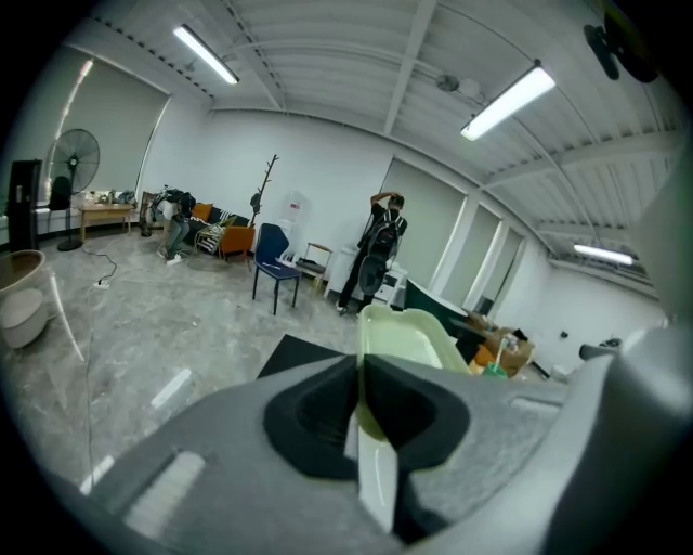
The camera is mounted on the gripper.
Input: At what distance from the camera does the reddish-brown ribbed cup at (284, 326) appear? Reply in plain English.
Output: I don't see any reddish-brown ribbed cup in this image.
